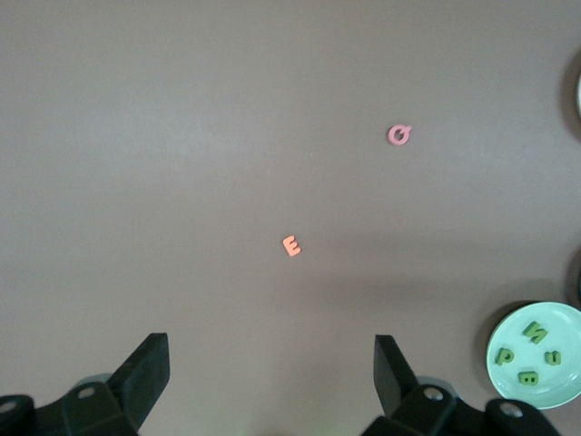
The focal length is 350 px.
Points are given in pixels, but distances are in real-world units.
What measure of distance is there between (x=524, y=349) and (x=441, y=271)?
21.4 cm

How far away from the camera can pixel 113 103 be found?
58.8 centimetres

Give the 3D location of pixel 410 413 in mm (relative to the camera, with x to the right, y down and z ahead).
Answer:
(32, 52, 95)

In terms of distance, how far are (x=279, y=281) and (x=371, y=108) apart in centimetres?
33.7

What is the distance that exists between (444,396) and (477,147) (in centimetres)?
59.3

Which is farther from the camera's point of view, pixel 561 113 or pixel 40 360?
pixel 40 360

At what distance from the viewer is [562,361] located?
2.091 feet

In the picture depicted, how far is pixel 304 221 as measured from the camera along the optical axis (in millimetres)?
613

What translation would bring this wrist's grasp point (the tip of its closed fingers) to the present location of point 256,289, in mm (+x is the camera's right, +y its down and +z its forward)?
(-55, 58, 462)

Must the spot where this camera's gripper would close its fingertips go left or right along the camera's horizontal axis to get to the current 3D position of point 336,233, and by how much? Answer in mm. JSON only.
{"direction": "right", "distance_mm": 85}

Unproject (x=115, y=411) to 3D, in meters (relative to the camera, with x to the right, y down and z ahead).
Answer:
(-0.047, 0.050, 0.093)

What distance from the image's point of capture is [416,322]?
0.63 meters

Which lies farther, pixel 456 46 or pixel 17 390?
pixel 17 390

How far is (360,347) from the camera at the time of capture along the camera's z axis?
64.0 centimetres

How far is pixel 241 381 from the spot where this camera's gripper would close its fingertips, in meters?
0.54

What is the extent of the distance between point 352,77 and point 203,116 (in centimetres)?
25.8

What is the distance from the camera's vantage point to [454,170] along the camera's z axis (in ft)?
1.98

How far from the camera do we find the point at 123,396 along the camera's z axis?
0.11m

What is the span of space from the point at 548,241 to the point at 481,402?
32.2cm

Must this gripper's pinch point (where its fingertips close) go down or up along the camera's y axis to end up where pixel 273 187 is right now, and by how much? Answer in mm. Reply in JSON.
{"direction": "up", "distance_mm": 121}

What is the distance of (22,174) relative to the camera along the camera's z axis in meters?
0.60

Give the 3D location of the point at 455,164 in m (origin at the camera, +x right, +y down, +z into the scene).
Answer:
(0.278, -0.098, 0.602)

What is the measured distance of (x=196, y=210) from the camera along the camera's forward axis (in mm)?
610

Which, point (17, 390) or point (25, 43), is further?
point (17, 390)

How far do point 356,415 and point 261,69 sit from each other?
643 millimetres
